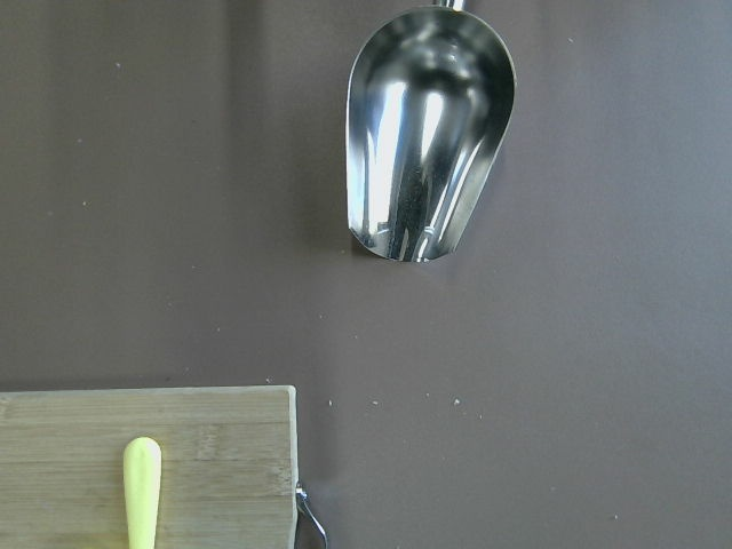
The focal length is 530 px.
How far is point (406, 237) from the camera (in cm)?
33.3
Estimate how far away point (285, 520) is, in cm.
32.5
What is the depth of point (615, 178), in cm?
34.4
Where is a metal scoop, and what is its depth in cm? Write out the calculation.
Position in the image: (432, 79)
Opposite edges: (347, 121), (501, 140)
Size in pixels = sqrt((501 - 347)^2 + (140 - 121)^2) = 155 px
True size: about 9.3 cm
Depth = focal length * true size / size in pixels = 530 * 9.3 / 155 = 31.8 cm
